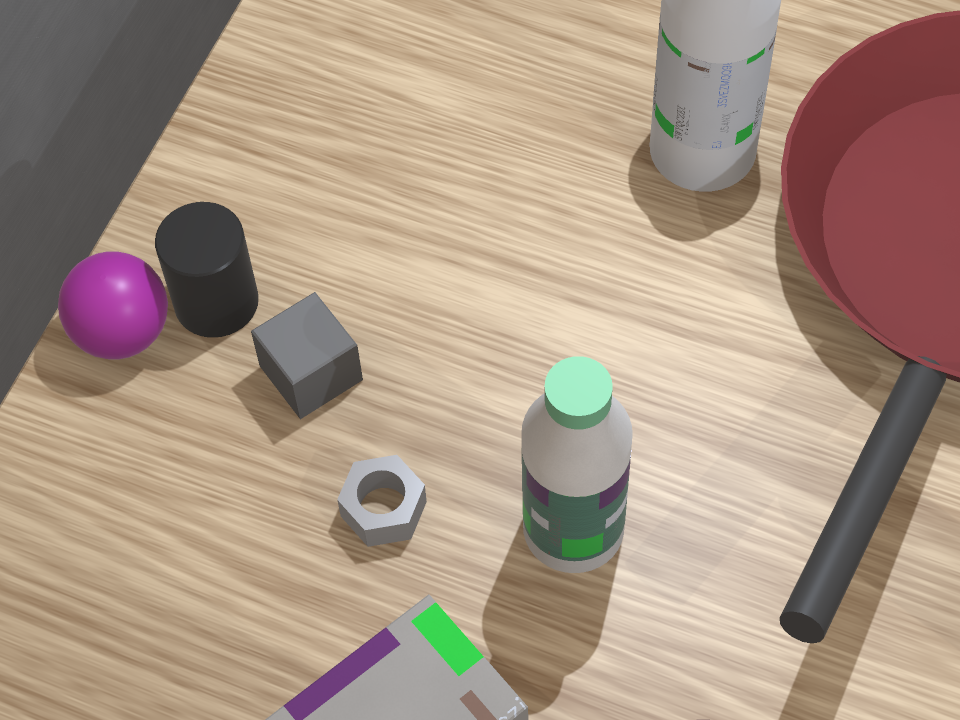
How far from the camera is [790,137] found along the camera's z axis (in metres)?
1.077

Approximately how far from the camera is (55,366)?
1.072 metres

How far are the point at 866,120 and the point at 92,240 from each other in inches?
20.39

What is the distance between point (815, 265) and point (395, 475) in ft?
0.802

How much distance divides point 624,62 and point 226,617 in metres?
0.399

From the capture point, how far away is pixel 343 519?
1.023 metres

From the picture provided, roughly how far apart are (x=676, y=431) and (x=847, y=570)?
0.144 m

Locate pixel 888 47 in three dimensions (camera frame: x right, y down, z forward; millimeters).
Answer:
(226, -173, 1114)

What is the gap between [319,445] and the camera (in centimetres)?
104.5

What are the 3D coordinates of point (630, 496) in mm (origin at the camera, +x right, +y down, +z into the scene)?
(77, 70, 1026)

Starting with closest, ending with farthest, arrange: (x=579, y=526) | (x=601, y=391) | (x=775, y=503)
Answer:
1. (x=601, y=391)
2. (x=579, y=526)
3. (x=775, y=503)

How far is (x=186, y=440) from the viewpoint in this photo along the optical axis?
41.27 inches

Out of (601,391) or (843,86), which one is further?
(843,86)

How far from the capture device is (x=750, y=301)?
3.545ft

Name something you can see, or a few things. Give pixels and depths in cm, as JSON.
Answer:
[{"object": "cube", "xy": [307, 355], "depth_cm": 102.6}, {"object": "nut", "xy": [375, 479], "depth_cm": 102.2}]

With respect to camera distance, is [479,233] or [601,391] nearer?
[601,391]

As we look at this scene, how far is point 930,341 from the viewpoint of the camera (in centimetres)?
106.1

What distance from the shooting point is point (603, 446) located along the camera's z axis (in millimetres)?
907
